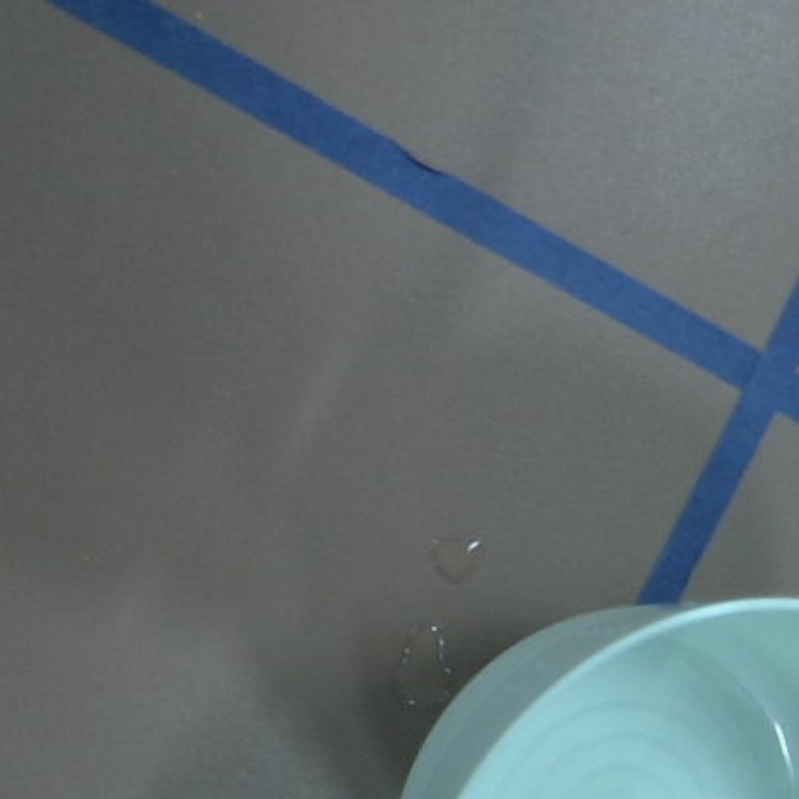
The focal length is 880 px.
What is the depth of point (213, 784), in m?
0.195
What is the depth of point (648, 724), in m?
0.198
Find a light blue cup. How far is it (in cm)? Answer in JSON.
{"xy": [724, 756], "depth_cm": 20.1}
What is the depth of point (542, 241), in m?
0.191
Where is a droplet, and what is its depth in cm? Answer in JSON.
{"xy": [425, 676], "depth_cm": 19.9}
